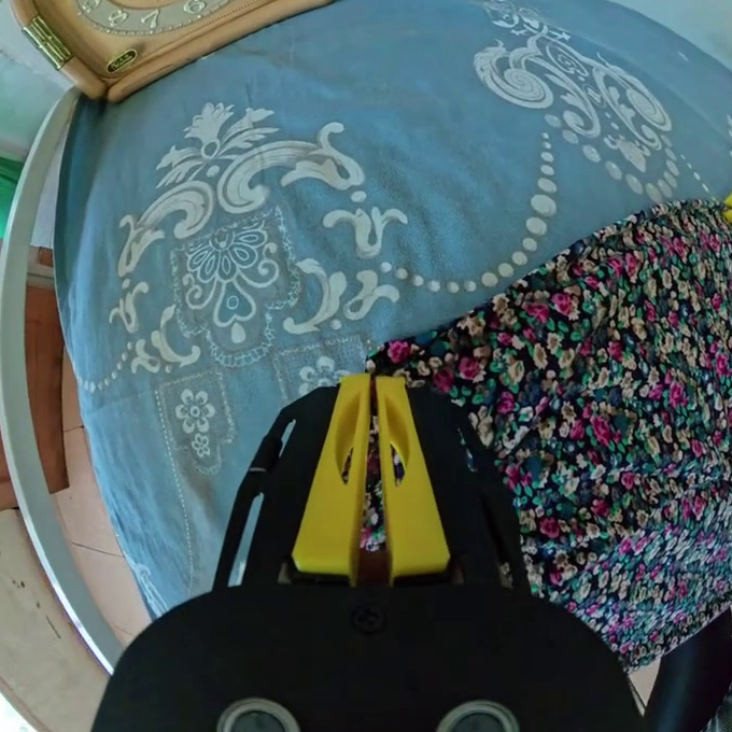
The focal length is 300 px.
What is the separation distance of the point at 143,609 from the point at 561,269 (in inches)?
21.46

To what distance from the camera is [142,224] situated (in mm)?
224

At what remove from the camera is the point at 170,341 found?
21.7cm

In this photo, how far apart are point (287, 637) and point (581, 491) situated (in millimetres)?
212

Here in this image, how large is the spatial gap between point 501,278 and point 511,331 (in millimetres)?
40

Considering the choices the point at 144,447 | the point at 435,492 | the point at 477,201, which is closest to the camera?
the point at 435,492

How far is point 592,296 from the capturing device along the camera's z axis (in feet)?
0.527

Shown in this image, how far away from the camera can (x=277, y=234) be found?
0.679 feet

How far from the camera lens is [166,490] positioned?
8.54 inches

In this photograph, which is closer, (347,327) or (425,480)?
(425,480)

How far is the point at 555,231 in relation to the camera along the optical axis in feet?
0.592

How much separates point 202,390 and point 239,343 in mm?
48

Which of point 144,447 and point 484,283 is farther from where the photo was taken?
point 144,447

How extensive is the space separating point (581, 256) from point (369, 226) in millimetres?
147

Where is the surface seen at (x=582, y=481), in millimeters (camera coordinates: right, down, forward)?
(150, 77, 165)

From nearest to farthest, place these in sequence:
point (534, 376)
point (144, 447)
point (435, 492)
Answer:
point (435, 492) < point (534, 376) < point (144, 447)

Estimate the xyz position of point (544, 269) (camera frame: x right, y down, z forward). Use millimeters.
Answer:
(116, -65, 174)

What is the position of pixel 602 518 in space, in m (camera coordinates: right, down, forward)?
(0.167, 0.104, 0.155)

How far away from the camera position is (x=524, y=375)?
0.164 m

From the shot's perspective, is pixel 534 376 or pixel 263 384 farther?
pixel 263 384

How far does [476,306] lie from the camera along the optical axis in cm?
18.8

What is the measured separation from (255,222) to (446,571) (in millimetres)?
241

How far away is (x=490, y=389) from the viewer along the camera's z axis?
16.8 cm
